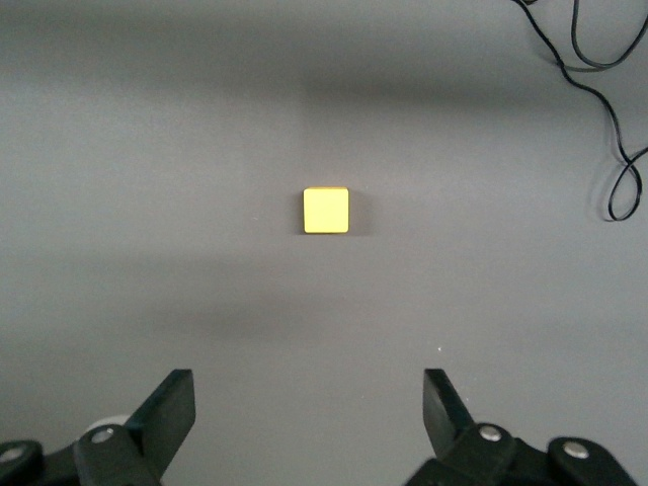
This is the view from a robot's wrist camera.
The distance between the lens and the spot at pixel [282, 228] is 505mm.
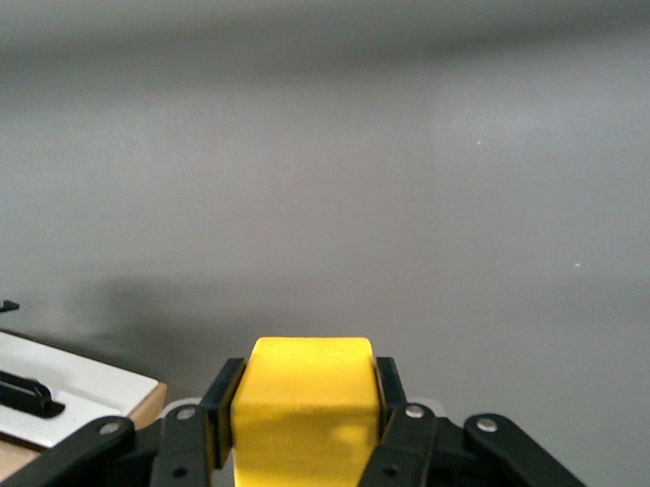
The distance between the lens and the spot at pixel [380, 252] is 602mm.
